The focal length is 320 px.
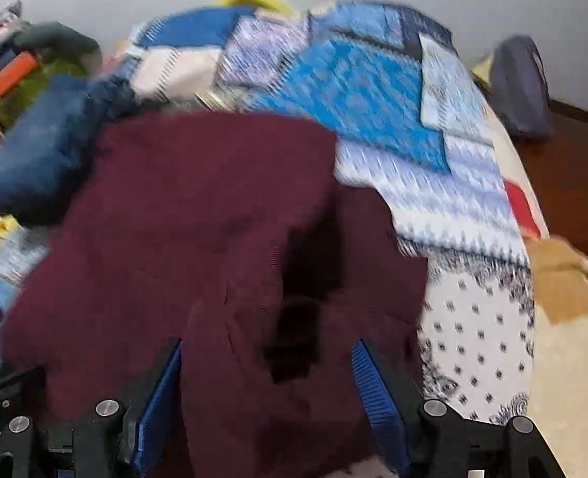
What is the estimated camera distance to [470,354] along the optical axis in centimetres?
20.4

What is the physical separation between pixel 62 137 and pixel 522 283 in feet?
1.624

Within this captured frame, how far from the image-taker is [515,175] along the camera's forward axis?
0.367 metres

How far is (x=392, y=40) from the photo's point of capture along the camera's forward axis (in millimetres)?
460

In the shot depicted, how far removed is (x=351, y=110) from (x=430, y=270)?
25.4 cm

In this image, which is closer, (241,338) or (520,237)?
(241,338)

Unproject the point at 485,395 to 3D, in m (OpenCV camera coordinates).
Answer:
(0.144, 0.109, 0.182)

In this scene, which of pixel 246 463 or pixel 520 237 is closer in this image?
pixel 246 463

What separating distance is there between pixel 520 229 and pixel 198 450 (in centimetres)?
34.1

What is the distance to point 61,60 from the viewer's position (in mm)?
1151

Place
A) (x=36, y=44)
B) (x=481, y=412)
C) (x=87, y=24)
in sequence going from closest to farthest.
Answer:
(x=481, y=412) → (x=36, y=44) → (x=87, y=24)

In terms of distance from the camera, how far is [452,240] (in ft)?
0.862

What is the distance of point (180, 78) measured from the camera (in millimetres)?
514

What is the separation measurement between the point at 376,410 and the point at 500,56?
1497 mm

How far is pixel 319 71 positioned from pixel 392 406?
46.9cm

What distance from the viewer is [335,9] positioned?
51.9cm

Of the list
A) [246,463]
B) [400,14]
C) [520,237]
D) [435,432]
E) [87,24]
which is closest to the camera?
[435,432]

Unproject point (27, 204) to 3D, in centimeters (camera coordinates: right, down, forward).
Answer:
(-35.3, -5.6, 31.5)

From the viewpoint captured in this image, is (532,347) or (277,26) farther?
(277,26)

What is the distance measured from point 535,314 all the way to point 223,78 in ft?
1.899

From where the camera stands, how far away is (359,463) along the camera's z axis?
0.159 metres

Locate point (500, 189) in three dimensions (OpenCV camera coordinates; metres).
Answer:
(0.249, -0.064, 0.322)

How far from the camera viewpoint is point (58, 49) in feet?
3.548
